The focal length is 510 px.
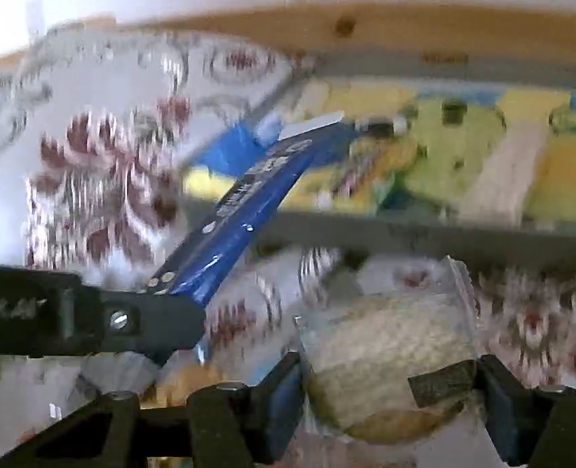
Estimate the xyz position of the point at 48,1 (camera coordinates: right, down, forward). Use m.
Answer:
(-0.457, -0.414, 0.790)

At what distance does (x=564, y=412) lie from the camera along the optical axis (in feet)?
0.253

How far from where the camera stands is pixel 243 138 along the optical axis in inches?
16.82

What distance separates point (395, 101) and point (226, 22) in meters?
0.232

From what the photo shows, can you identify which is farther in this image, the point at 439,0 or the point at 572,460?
the point at 439,0

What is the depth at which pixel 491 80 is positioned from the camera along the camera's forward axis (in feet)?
1.506

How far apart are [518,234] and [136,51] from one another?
0.407 meters

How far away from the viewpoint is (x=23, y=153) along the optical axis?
408 mm

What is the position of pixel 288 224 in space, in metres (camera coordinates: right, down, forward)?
(0.000, -0.006, 0.331)

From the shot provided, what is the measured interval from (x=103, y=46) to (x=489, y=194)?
16.46 inches

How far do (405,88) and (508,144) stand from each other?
6.92 inches

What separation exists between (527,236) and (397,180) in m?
0.127

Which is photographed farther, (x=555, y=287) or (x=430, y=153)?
(x=430, y=153)

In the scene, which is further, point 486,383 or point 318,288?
point 318,288

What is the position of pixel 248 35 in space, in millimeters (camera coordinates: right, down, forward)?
(-52, -228, 562)

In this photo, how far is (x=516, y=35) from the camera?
1.428ft

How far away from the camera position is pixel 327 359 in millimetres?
133

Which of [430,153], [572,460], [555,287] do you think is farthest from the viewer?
[430,153]

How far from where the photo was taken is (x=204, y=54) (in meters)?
0.487

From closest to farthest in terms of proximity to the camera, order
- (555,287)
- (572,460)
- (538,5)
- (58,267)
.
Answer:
(572,460) → (555,287) → (58,267) → (538,5)

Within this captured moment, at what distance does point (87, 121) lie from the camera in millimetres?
443

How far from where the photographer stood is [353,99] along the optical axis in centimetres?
50.4

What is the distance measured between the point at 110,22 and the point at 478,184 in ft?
2.035
